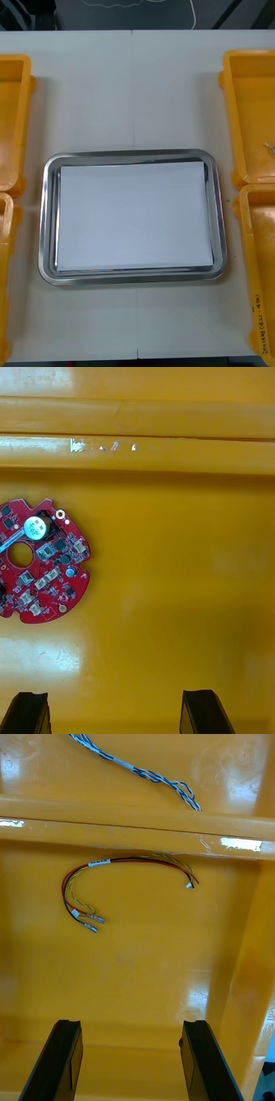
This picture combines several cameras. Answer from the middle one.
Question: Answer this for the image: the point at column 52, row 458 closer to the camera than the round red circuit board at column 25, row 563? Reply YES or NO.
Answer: YES.

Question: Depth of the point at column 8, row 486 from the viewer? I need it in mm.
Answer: Roughly 205 millimetres.

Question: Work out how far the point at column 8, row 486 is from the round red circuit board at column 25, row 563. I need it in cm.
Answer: Roughly 5.5 centimetres.

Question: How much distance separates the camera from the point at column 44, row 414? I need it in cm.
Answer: Roughly 13.7 centimetres.

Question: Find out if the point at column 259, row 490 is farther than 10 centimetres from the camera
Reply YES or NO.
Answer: YES.

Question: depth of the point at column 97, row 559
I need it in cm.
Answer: Roughly 22.5 centimetres.

